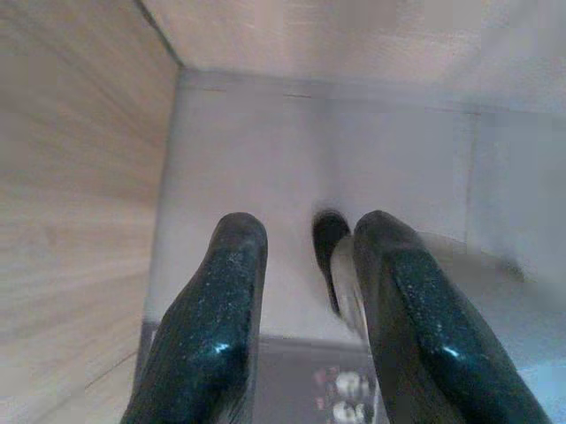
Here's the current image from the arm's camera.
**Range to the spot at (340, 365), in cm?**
It's roughly 64.4 cm from the lens.

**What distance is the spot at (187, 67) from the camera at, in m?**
Roughly 0.632 m.

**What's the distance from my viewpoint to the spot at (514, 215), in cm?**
About 65.1 cm from the camera.

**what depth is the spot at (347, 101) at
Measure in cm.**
About 67.1 cm from the camera.

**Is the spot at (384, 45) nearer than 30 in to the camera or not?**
Yes

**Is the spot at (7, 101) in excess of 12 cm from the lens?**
Yes

